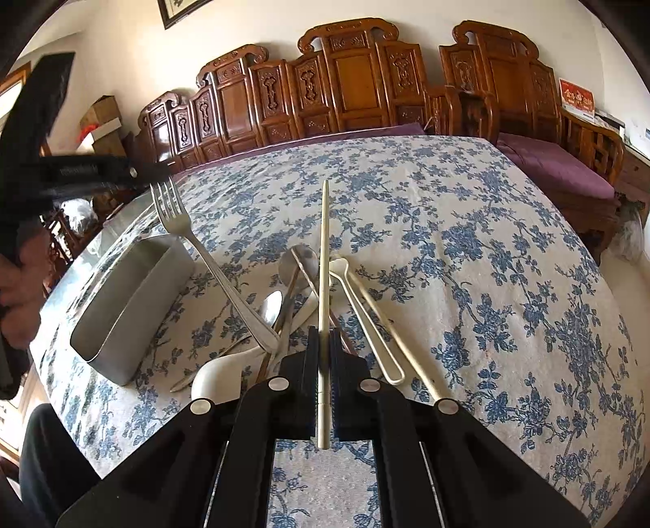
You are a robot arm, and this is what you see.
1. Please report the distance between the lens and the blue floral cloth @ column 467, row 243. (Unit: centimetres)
24 centimetres
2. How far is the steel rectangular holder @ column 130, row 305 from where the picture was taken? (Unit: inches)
8 inches
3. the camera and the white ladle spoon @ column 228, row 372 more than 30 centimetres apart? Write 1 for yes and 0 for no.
0
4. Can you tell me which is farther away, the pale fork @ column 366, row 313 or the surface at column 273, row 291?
The surface at column 273, row 291
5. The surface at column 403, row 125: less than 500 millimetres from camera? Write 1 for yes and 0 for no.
0
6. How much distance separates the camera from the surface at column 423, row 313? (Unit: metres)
0.20 metres
